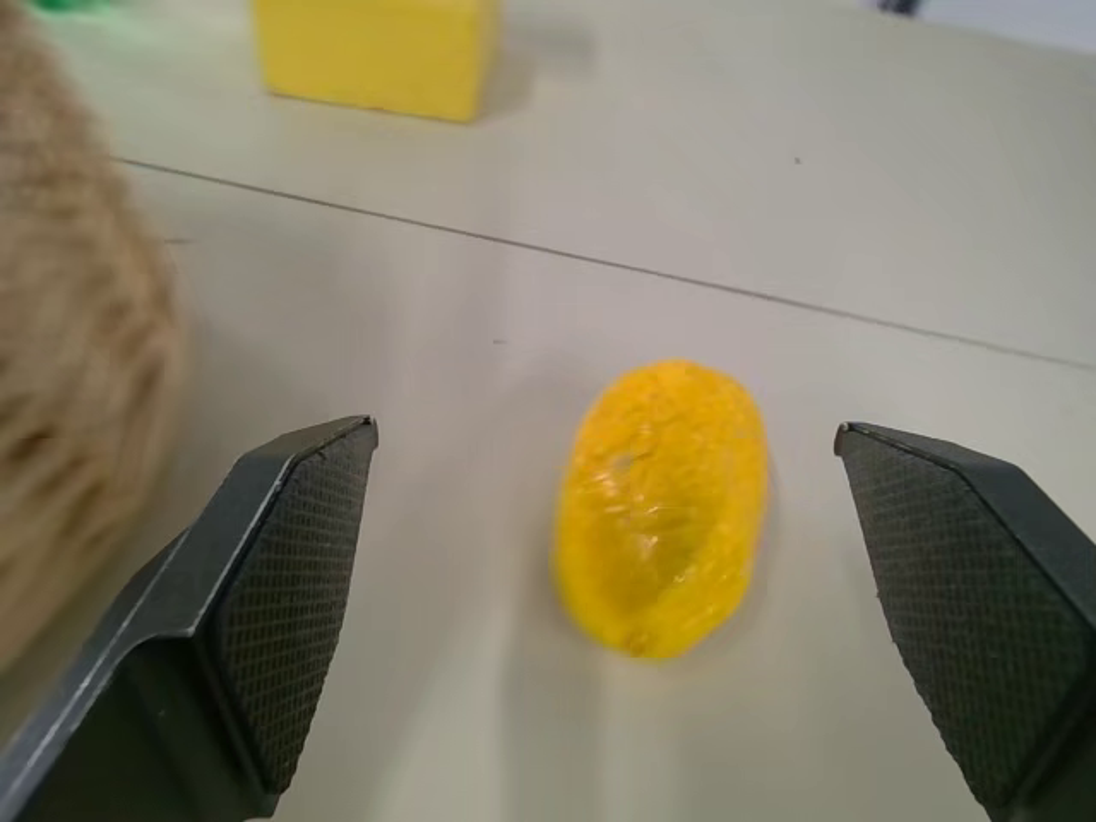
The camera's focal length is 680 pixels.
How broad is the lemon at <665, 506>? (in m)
Around 0.05 m, I'd say.

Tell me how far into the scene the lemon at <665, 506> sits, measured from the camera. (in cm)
The lemon at <665, 506> sits about 14 cm away.

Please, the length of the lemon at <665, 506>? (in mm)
I make the lemon at <665, 506> about 70 mm.

